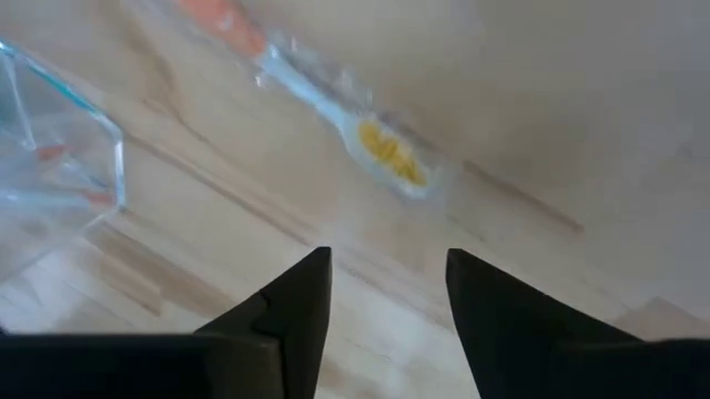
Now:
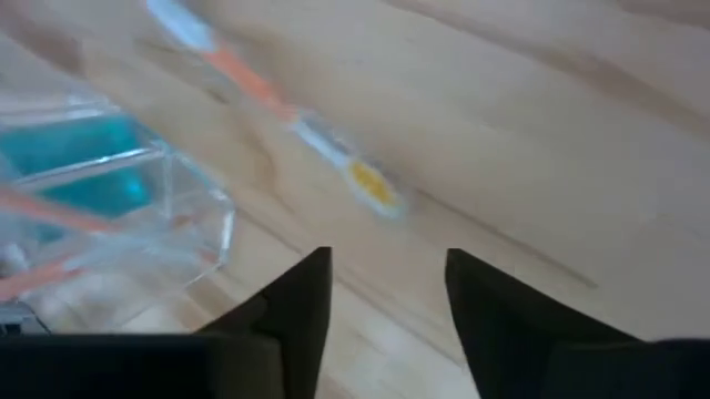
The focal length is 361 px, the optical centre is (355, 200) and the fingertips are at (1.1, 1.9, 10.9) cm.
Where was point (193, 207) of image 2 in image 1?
[66, 136]
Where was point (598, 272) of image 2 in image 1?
[590, 214]
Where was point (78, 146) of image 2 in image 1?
out of view
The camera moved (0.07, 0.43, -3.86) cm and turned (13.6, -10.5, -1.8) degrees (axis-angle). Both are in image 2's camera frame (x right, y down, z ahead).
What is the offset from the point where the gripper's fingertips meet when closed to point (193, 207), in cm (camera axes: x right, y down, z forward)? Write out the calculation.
Match in image 1: (66, 136)
Lens distortion: small
Without the rotation = (66, 136) rotated by (-13.6, 10.5, 1.8) degrees = (165, 218)
Shift in x = 165 − 193 = -28 px
Pixels from centre = 165 − 355 = -190 px
Depth = (focal length × move right − pixels from centre × move ahead) / shift = (361 × 0.07 − (-190) × (-3.86)) / (-28) = (25.27 − 733.4) / (-28) = -708.13 / (-28) = 25.3 cm
Right of the camera = (x − centre x) × depth / focal length = (193 − 355) × 25.3 / 361 = -11.4 cm
Down from the camera = (y − centre y) × depth / focal length = (207 − 200) × 25.3 / 361 = 0.5 cm
From the fingertips = (right, down, depth) − fingertips = (-11.4, 0.5, 25.3) − (1.1, 1.9, 10.9) = (-12.5, -1.4, 14.4) cm
Would the fingertips close on that exact spot? no
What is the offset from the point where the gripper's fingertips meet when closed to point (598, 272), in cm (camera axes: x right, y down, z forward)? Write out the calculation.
Match in image 1: (590, 214)
Lens distortion: small
Without the rotation = (590, 214) rotated by (-13.6, 10.5, 1.8) degrees = (711, 322)
Shift in x = 711 − 598 = 113 px
Pixels from centre = 711 − 355 = 356 px
Depth = (focal length × move right − pixels from centre × move ahead) / shift = (361 × 0.07 − 356 × (-3.86)) / 113 = (25.27 − (-1374.16)) / 113 = 1399.43 / 113 = 12.4 cm
Right of the camera ≈ 8.5 cm
Down from the camera ≈ 2.5 cm
From the fingertips = (right, down, depth) − fingertips = (8.5, 2.5, 12.4) − (1.1, 1.9, 10.9) = (7.4, 0.6, 1.5) cm
Would the fingertips close on that exact spot? no
